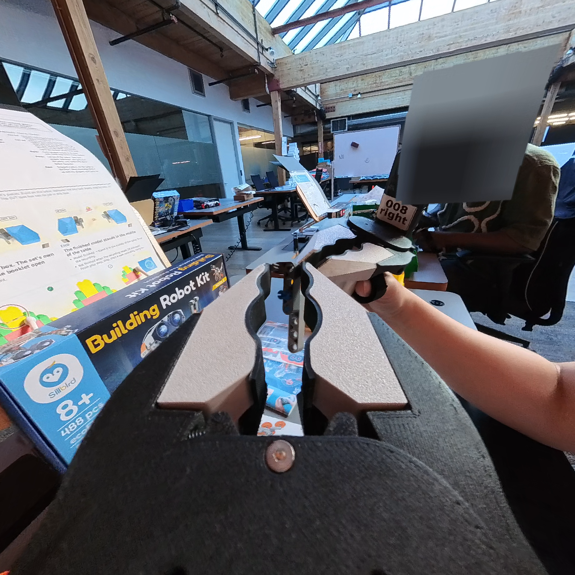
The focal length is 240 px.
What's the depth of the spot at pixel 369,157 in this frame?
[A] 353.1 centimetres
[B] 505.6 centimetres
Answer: A
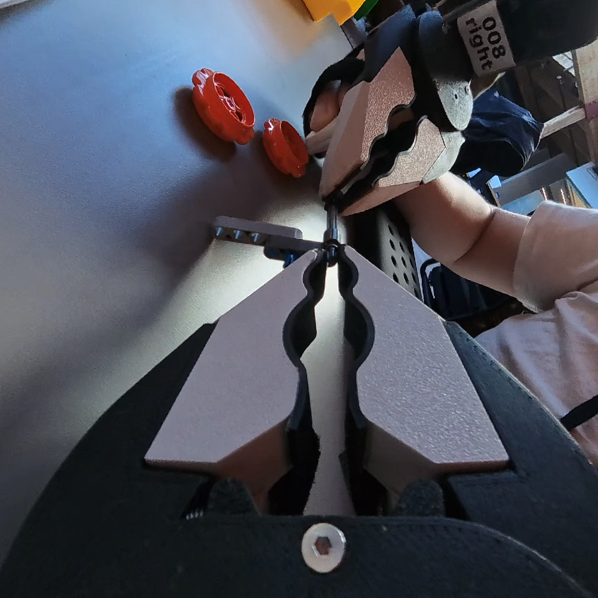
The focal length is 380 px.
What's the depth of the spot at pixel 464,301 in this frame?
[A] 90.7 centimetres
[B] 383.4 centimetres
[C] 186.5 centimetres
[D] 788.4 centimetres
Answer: C
